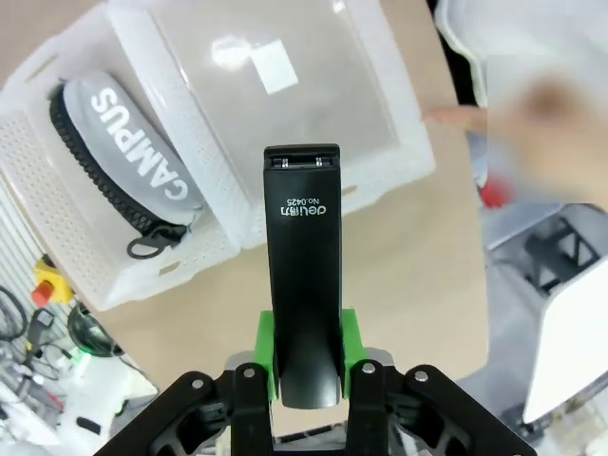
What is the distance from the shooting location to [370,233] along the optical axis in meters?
0.436

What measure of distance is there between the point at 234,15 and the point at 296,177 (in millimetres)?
286

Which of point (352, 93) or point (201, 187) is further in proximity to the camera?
point (352, 93)

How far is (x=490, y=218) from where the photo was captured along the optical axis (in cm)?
136.4

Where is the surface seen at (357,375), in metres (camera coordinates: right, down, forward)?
(0.016, 0.045, 0.102)

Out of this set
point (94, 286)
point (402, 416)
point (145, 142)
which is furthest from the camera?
point (94, 286)

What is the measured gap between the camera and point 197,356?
52.0 centimetres

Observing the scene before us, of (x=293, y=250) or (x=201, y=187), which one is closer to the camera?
(x=293, y=250)

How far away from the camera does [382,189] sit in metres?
0.327

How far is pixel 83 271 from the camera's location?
364 mm

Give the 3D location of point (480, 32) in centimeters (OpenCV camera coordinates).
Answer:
(22.0, -25.4, 34.5)

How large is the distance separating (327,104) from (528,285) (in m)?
1.773

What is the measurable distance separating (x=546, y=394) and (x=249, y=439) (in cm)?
102.7

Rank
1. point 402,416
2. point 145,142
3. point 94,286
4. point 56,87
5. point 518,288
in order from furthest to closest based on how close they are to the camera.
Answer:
point 518,288 > point 94,286 > point 145,142 > point 56,87 > point 402,416

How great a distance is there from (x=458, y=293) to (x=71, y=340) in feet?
2.596

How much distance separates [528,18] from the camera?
284 millimetres

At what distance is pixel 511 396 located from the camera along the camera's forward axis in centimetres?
226.2

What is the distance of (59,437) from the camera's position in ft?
1.482

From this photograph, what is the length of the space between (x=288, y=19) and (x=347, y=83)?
93 millimetres

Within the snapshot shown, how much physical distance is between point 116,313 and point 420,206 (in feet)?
1.529

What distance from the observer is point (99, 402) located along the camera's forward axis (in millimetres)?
563

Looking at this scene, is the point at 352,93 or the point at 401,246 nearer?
the point at 352,93

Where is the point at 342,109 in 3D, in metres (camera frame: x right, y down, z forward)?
(0.040, -0.135, 0.358)
